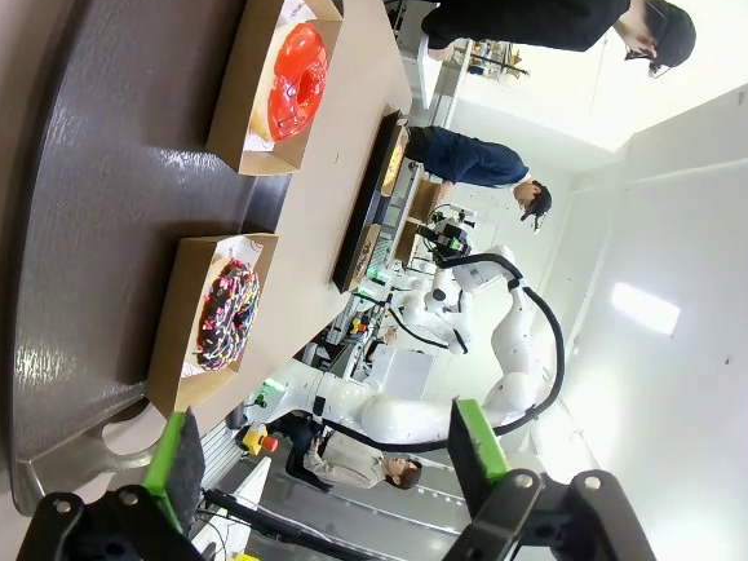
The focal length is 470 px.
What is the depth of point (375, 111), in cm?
82.3
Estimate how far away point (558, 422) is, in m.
3.610
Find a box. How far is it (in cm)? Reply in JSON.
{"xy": [256, 31], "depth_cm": 27.6}
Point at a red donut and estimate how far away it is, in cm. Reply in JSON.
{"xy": [284, 111], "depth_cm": 34.0}
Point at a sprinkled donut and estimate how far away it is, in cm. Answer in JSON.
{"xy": [230, 303], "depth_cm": 35.0}
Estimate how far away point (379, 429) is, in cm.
106.5
